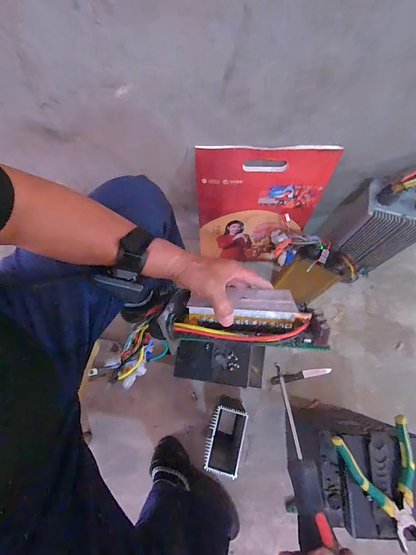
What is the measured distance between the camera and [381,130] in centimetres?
45.2

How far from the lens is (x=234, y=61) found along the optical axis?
13.79 inches

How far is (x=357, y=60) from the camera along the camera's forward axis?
13.81 inches

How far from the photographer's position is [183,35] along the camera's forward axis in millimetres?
310

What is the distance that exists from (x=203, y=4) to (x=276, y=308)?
0.356 meters

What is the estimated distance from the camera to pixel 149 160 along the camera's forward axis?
54.6 cm

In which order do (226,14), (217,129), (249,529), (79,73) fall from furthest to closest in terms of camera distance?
(249,529)
(217,129)
(79,73)
(226,14)

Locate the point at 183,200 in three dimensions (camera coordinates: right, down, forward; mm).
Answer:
(-61, -195, 668)

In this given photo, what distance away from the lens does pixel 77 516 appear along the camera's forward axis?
357mm

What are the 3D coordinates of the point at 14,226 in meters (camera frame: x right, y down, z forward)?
(-0.209, -0.055, 0.285)

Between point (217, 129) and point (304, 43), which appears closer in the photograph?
point (304, 43)

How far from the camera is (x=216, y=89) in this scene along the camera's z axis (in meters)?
0.391

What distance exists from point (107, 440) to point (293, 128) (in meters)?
0.856

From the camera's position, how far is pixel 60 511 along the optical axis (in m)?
0.351

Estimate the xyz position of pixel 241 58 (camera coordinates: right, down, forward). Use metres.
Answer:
(0.044, -0.288, 0.347)

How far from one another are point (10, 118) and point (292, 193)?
534 mm

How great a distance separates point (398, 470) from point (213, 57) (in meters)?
0.702

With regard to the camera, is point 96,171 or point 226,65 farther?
point 96,171

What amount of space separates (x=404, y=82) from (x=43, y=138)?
58.3cm

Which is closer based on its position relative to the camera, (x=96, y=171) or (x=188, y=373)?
(x=188, y=373)

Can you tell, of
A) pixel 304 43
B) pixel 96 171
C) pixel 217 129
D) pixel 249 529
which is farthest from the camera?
pixel 249 529

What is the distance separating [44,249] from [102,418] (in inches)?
23.48

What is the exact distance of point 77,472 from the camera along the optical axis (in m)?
0.387
